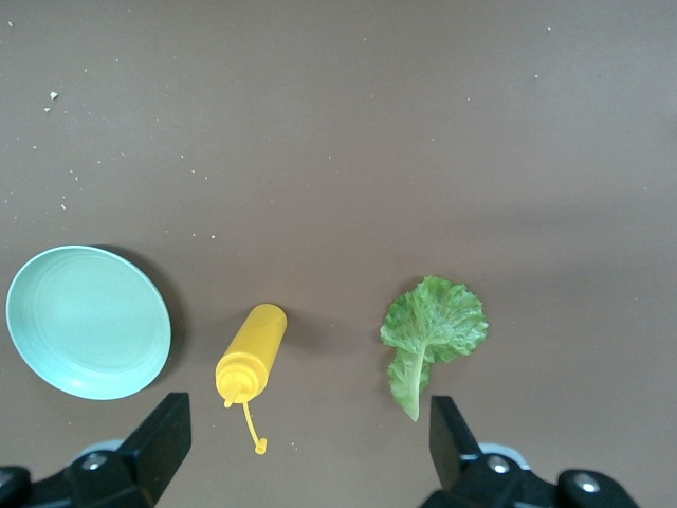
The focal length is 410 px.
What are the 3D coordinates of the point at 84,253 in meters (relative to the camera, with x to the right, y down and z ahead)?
(-0.299, -0.003, 0.472)

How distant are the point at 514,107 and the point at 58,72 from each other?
1.614 feet

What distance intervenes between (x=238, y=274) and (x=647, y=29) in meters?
0.506

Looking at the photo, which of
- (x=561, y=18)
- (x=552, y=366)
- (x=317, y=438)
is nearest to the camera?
(x=561, y=18)

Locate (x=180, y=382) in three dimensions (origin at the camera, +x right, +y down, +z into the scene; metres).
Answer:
(-0.209, 0.164, 0.528)

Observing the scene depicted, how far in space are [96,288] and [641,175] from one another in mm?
641

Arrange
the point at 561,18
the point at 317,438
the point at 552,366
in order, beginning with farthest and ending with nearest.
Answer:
the point at 317,438 > the point at 552,366 > the point at 561,18

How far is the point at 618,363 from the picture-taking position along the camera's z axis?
501 mm

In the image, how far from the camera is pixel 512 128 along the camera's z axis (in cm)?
43.8

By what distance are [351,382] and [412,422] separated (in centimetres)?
9.8

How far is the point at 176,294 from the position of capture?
0.498 metres

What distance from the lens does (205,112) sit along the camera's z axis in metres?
0.444

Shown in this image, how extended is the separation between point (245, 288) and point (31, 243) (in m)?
0.264

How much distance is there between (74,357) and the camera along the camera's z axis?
518 millimetres

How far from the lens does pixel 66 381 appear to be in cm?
51.0

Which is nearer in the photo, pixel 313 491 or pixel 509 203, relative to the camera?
pixel 509 203

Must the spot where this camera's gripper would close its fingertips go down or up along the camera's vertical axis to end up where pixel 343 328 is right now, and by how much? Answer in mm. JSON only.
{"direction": "down", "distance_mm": 29}

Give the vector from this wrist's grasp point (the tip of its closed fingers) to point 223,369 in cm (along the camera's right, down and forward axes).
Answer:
(-9.2, 4.0, 19.4)

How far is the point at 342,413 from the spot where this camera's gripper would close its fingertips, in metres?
0.395

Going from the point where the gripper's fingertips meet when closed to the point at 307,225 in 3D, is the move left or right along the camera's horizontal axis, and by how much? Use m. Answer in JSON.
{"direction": "left", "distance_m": 0.028}

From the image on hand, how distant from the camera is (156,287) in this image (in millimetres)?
497

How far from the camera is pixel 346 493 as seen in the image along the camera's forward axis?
1.844 ft

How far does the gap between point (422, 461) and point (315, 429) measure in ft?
0.494

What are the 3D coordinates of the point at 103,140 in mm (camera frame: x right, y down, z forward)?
(-267, -130, 455)

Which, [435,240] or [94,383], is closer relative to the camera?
[435,240]

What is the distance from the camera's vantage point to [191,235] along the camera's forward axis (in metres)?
0.479

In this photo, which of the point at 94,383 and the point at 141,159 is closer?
the point at 141,159
